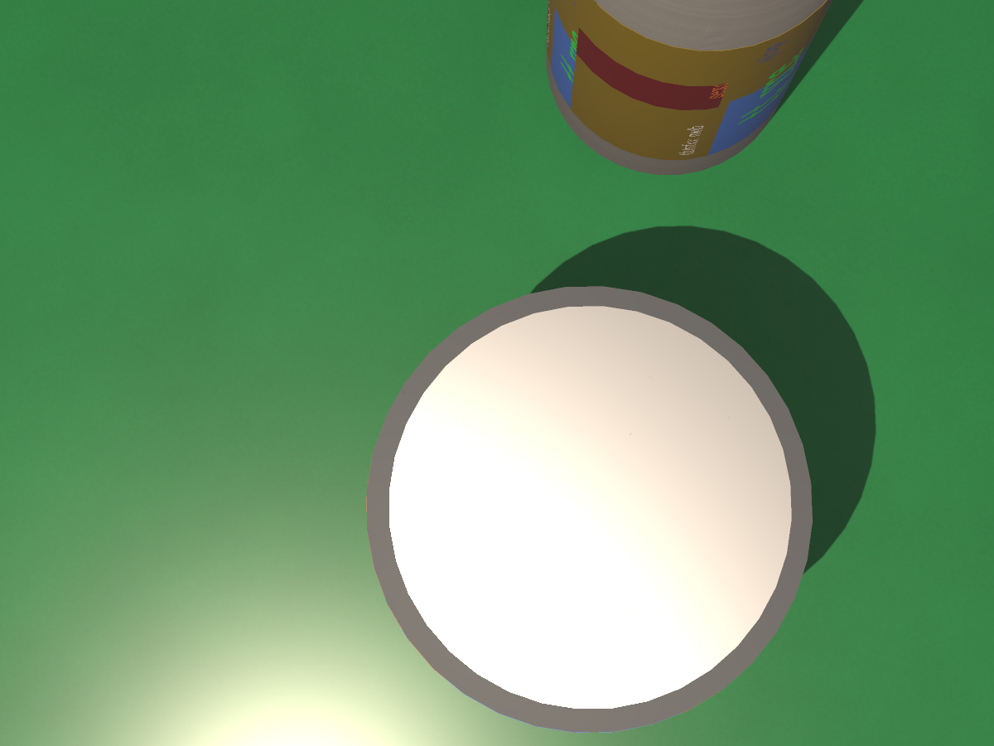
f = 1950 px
Depth-wise, of the spot at (962, 108) and the can @ (589, 509), the nearer is the can @ (589, 509).
Depth-wise, of the spot at (745, 152) and the spot at (663, 535), the nearer is the spot at (663, 535).
Depth-wise, of the spot at (842, 456) and the spot at (394, 505), the nearer is the spot at (394, 505).
The distance from the camera to the spot at (199, 221) is 43.8 cm.
Measured point to point, the spot at (663, 535) and the can @ (589, 509) are 1.3 cm apart.
Along the camera's viewing axis, the spot at (978, 670) is 42.4 cm out.
As the crow flies, the spot at (962, 108) to the spot at (394, 505) is 18.9 cm.
The spot at (978, 670) and the spot at (199, 221) sit about 19.8 cm from each other.
